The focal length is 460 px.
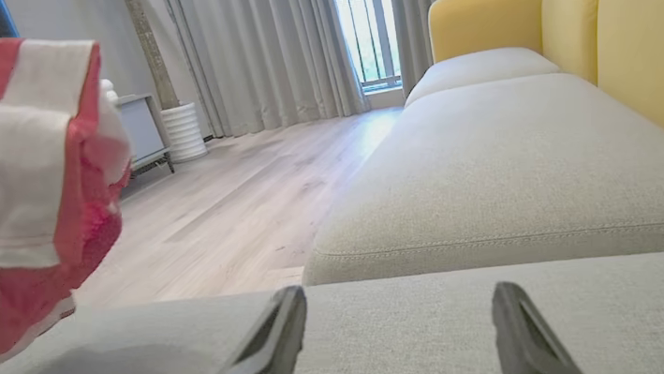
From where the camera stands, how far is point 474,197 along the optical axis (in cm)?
57.5

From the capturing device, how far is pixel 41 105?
285 mm

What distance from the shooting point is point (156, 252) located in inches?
69.52

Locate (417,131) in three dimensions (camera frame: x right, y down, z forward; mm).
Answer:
(182, -117, 998)

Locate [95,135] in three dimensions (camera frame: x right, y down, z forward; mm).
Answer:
(-134, -28, 290)

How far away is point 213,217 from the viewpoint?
79.41 inches

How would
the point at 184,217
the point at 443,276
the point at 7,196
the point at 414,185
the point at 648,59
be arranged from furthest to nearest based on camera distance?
the point at 184,217 > the point at 648,59 > the point at 414,185 > the point at 443,276 > the point at 7,196

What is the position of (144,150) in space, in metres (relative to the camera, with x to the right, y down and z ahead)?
(-1.086, -0.200, 2.926)

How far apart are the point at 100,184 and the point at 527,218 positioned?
0.421 metres

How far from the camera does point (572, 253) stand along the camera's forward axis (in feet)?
1.557

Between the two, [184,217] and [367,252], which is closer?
[367,252]

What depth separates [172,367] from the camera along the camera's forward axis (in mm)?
334

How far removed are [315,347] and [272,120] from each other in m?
3.772

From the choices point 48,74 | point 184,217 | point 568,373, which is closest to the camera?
point 568,373

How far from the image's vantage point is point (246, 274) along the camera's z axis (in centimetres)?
139.4

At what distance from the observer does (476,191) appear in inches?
23.01

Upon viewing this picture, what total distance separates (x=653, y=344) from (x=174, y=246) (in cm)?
175.5

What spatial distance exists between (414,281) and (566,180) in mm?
286

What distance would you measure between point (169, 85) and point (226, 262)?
2.273 m

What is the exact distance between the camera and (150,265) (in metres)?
1.664

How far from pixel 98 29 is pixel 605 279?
3.499 metres

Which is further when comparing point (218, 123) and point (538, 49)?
point (218, 123)

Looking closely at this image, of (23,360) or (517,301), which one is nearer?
(517,301)
